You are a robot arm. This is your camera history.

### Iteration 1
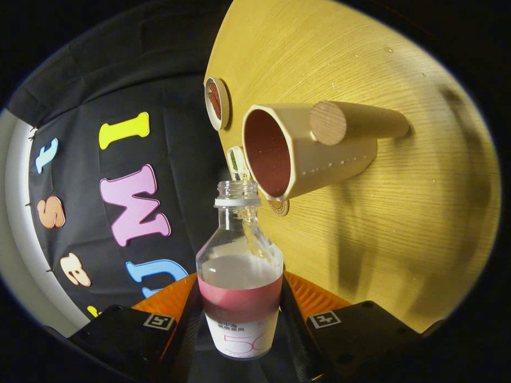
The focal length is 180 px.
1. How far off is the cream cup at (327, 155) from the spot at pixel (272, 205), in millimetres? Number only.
286
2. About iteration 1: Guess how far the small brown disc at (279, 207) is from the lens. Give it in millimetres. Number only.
368
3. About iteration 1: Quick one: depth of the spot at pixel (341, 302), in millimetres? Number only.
81

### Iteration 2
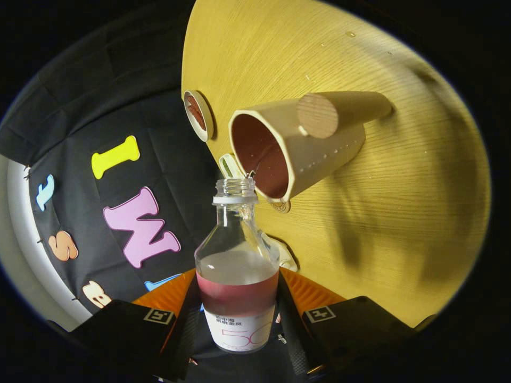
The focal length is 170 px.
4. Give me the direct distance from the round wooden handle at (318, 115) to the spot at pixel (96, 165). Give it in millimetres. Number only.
1002
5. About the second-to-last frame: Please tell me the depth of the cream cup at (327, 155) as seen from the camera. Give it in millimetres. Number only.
113
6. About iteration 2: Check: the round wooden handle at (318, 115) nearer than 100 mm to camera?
yes
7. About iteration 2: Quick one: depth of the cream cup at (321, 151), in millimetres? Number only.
110
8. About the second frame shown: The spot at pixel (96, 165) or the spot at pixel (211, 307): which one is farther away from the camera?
spot at pixel (96, 165)
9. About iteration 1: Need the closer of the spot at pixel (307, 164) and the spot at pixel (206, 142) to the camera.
spot at pixel (307, 164)
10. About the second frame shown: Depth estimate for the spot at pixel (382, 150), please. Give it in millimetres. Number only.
136
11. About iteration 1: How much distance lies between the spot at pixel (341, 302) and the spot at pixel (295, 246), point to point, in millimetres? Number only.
271
